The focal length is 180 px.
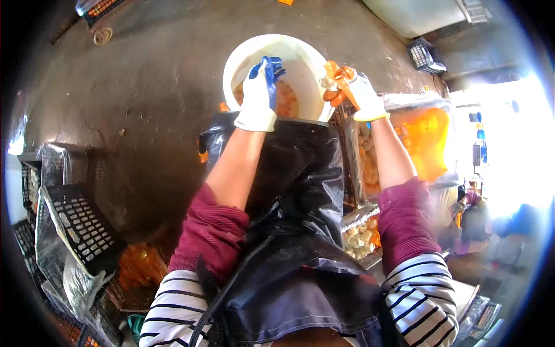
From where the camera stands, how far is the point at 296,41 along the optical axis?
436 mm

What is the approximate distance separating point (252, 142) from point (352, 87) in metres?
0.220

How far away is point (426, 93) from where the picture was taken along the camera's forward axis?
47.59 inches

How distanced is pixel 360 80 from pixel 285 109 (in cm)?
45.2

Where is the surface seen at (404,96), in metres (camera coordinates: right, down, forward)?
(0.463, -0.265, 0.495)

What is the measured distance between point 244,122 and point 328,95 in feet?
0.674

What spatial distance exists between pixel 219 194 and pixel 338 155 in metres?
0.252

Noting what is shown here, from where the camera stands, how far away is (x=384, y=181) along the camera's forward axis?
0.991ft

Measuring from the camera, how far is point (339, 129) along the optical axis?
2.084ft

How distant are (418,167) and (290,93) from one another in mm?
669

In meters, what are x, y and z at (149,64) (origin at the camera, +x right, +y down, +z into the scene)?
(-0.652, -0.528, 0.601)

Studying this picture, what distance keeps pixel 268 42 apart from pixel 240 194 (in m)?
0.449

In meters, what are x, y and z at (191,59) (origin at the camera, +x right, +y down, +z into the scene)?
(-0.406, -0.507, 0.642)

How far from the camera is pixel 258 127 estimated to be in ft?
0.924

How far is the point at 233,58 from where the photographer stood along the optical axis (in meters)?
0.394

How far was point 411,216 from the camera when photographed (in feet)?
0.673

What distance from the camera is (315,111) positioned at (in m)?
0.689

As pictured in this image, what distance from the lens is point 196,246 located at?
19.0 cm
